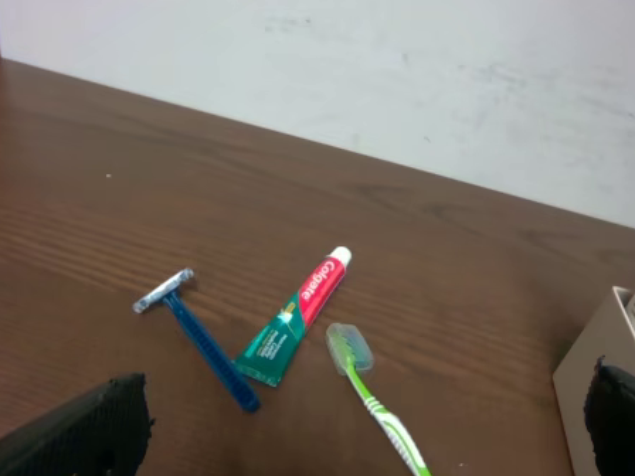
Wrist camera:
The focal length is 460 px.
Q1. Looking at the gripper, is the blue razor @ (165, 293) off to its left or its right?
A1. Left.

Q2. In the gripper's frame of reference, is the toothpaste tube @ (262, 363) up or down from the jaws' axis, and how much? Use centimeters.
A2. Down 13.2 cm.

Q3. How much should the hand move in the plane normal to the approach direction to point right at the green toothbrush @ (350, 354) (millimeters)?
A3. Left 5 mm; down 142 mm.

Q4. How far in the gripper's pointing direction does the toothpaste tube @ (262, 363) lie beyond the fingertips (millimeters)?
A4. 154 mm.

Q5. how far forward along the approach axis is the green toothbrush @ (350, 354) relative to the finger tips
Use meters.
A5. 0.173 m.

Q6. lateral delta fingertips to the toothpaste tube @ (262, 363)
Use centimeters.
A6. Left 6.1 cm.

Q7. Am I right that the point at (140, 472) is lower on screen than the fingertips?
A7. Yes.

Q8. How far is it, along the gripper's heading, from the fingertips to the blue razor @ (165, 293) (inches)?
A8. 7.9 in.

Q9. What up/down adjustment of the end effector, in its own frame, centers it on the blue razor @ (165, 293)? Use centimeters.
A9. Down 11.2 cm.

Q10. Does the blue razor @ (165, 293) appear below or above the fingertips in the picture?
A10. Above.

